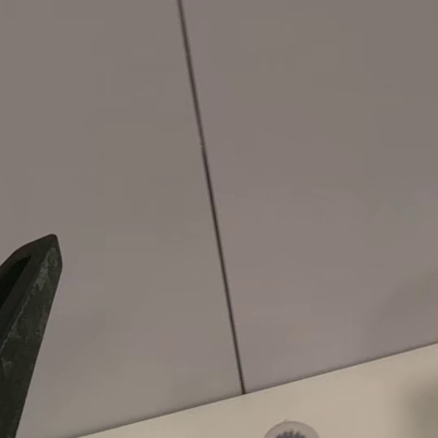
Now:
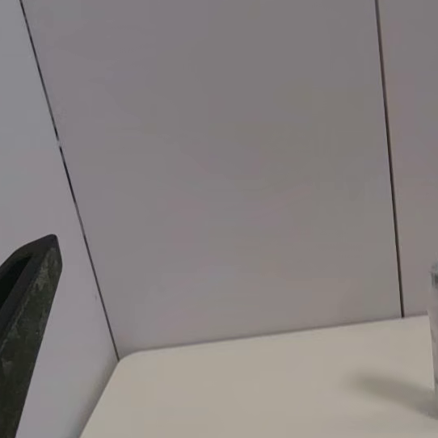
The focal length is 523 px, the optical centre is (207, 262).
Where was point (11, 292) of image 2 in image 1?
on the gripper
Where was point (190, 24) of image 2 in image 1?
out of view
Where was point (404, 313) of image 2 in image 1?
[244, 390]
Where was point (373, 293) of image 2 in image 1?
[203, 376]
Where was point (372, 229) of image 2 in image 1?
[199, 312]
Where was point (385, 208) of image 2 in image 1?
[212, 288]
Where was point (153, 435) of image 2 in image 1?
out of view
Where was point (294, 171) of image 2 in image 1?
[94, 258]
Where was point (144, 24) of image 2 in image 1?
out of view
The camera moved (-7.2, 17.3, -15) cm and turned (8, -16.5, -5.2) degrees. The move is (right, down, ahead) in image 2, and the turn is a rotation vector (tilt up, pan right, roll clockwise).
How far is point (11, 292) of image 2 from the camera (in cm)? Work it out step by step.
Match in image 1: it moves with the camera, so can't triangulate
Depth ~ 9.9 cm
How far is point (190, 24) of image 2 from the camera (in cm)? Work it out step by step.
Match in image 1: out of view, so can't triangulate
Depth ~ 59.2 cm
